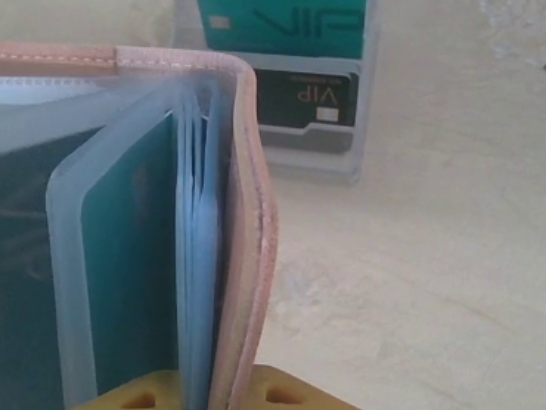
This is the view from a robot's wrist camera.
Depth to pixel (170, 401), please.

7.9cm.

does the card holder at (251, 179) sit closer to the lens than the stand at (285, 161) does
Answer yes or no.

Yes.

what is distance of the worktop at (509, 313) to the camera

30.7cm.

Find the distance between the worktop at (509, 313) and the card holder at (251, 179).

26.7cm.

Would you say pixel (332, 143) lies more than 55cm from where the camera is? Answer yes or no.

No.

